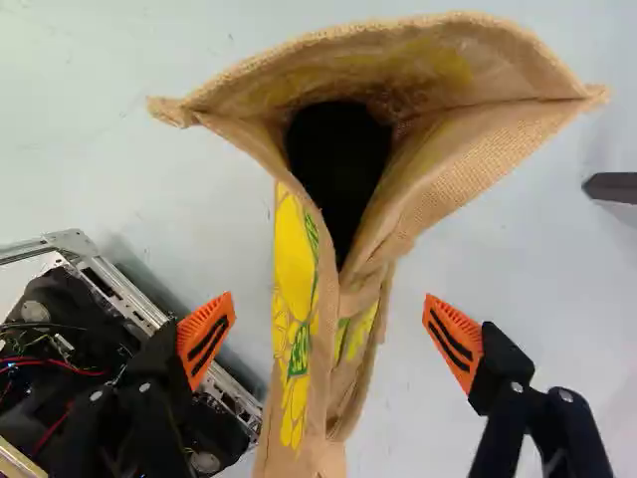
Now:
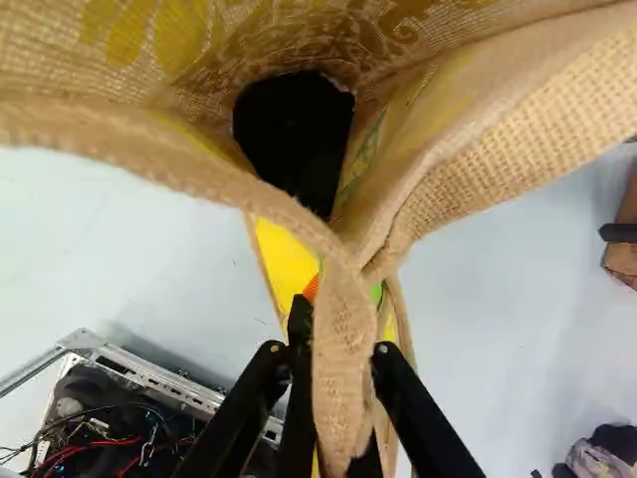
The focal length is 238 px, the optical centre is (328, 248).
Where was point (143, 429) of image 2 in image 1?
[110, 365]
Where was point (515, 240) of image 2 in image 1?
[593, 302]
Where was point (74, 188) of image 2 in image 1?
[117, 64]
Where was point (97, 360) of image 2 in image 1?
[82, 271]
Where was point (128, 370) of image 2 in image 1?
[114, 294]
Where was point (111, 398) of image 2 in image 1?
[86, 319]
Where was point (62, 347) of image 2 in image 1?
[48, 242]
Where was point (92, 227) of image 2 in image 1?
[123, 117]
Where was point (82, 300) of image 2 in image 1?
[88, 198]
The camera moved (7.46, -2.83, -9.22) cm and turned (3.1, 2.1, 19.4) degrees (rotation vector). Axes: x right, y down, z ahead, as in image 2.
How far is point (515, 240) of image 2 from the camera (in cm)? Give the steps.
In image 1: (593, 302)
Lens distortion: too large to triangulate
Depth ≈ 57.8 cm
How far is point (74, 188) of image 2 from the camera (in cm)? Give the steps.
In image 1: (117, 64)
Lens distortion: too large to triangulate
Depth ≈ 47.6 cm
